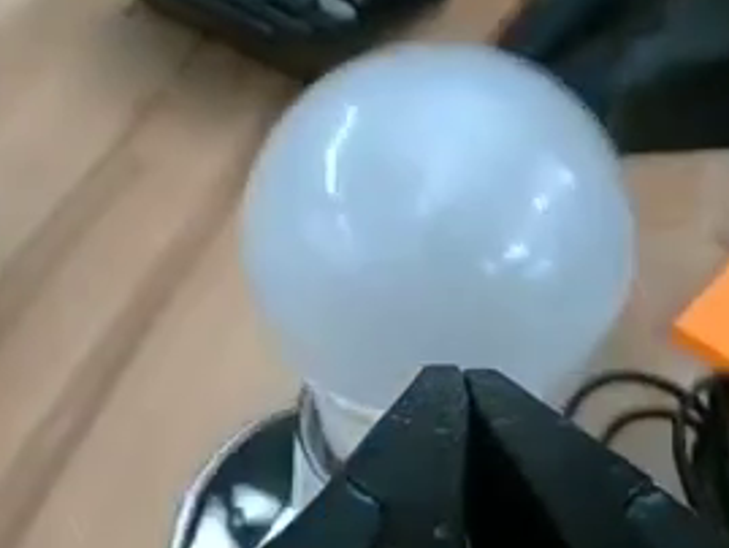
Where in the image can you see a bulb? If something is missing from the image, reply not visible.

x=434, y=226

